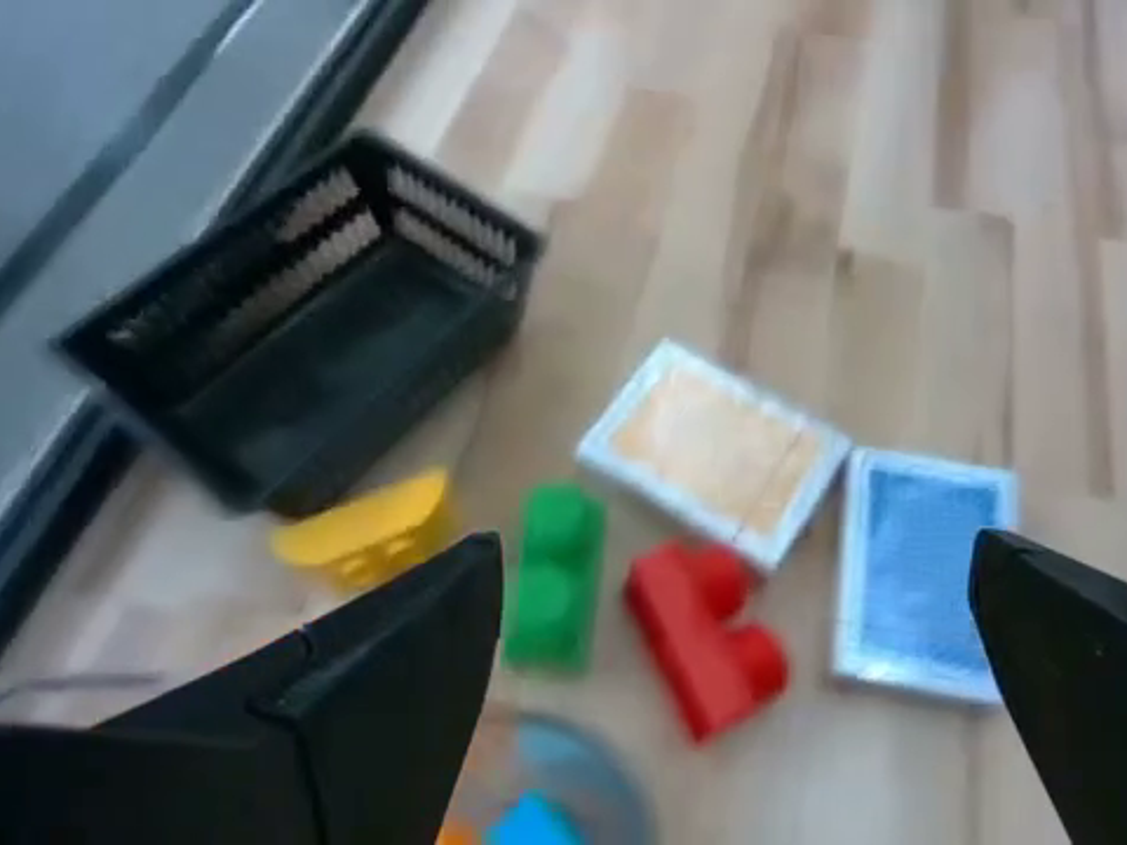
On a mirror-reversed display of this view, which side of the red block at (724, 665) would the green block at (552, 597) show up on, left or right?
right
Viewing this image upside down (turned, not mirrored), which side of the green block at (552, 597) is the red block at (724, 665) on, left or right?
left
